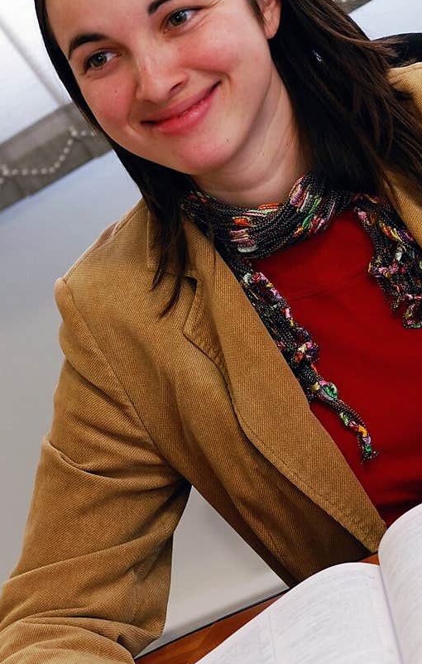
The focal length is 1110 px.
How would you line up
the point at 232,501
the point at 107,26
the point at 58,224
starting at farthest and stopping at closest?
1. the point at 58,224
2. the point at 232,501
3. the point at 107,26

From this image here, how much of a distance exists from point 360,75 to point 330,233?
17 centimetres

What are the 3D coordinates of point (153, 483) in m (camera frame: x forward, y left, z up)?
(1.23, 0.06, -0.17)

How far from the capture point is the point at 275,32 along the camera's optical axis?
3.87 ft

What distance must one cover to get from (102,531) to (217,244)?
34 centimetres

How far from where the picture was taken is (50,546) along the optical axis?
1167mm

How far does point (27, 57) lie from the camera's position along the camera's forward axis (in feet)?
5.90

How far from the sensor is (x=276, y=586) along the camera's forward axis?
202cm

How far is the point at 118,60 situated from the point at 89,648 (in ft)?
1.90

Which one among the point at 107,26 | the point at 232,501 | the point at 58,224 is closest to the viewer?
the point at 107,26

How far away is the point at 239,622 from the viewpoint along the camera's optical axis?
1.13 meters

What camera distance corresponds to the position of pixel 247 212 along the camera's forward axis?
1168mm

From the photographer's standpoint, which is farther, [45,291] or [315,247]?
[45,291]

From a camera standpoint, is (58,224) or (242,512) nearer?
(242,512)

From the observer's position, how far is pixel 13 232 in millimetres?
1890

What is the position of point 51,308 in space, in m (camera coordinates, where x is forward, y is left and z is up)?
(1.95, 0.28, 0.04)

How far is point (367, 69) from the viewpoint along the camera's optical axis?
1.17 m

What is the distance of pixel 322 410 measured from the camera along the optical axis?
45.9 inches

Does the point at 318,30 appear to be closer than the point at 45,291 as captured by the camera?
Yes

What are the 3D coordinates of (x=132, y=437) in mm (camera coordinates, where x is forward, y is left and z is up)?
(1205, 85, -115)

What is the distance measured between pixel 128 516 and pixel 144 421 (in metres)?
0.10

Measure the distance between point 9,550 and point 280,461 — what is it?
1033 mm

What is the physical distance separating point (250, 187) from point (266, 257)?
0.08m
